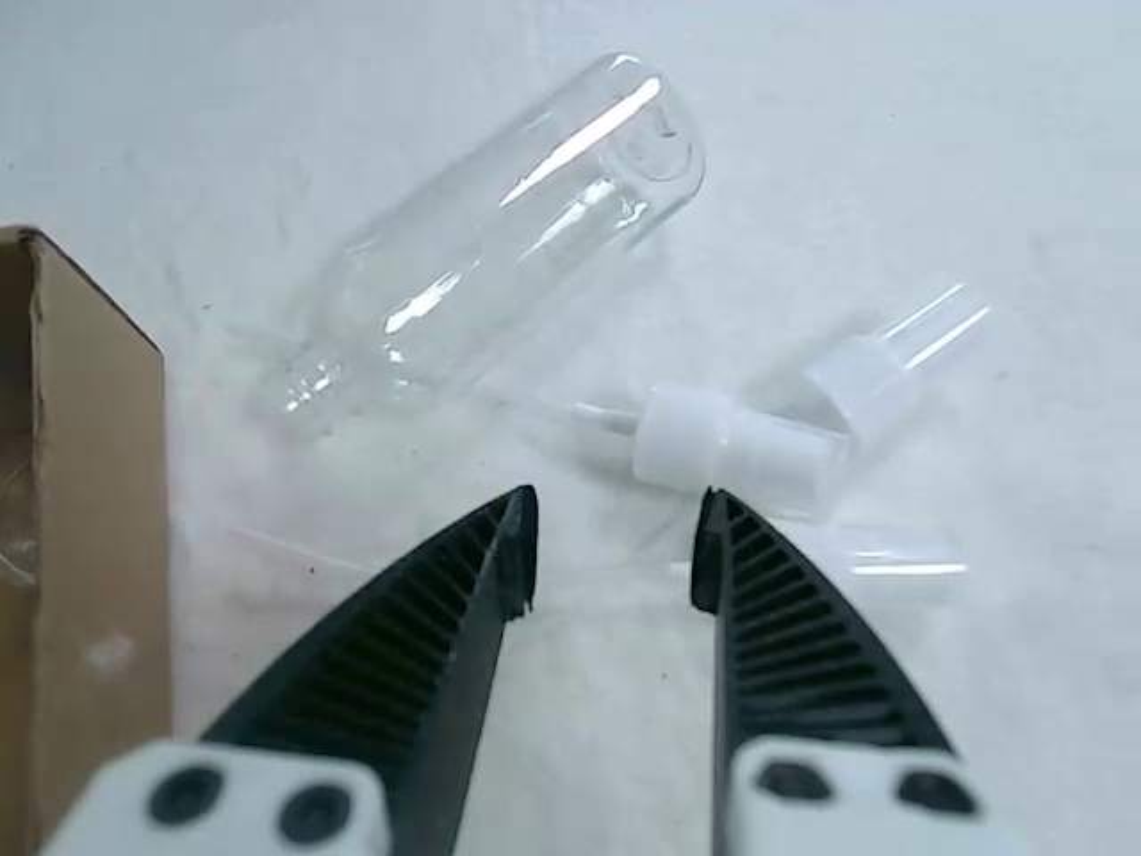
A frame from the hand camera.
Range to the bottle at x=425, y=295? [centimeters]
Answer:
Approximately 21.2 cm.
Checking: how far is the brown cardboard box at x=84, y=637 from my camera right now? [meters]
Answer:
Approximately 0.142 m.
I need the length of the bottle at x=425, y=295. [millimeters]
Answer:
Approximately 142 mm.
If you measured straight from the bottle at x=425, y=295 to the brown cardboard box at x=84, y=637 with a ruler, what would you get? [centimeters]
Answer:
Approximately 11.0 cm.
